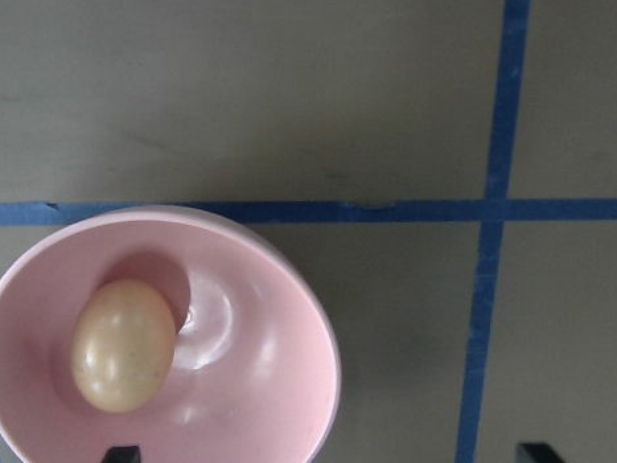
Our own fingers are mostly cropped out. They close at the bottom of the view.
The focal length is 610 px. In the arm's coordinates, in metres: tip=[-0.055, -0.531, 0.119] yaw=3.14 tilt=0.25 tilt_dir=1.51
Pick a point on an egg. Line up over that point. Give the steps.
Egg: at (124, 331)
Going straight down, the gripper lands at: (312, 325)
Error right in the picture ~ -0.075 m
Error up in the picture ~ -0.010 m
Picture right, in the arm's axes = (cos(yaw), sin(yaw)) = (cos(3.14), sin(3.14)) = (-1.000, 0.002)
Picture up, in the arm's axes = (-sin(yaw), cos(yaw)) = (-0.002, -1.000)
Move = error right * picture right + error up * picture up = -0.075 * (-1.000, 0.002) + (-0.010) * (-0.002, -1.000) = (0.075, 0.010) m
Goal = tip + move = (-0.055, -0.531) + (0.075, 0.010) = (0.020, -0.521) m
Distance to move = sqrt(0.075**2 + 0.010**2) = 0.076 m
Lined up before moving (within 0.02 m)? 0.076 >= 0.02, so no
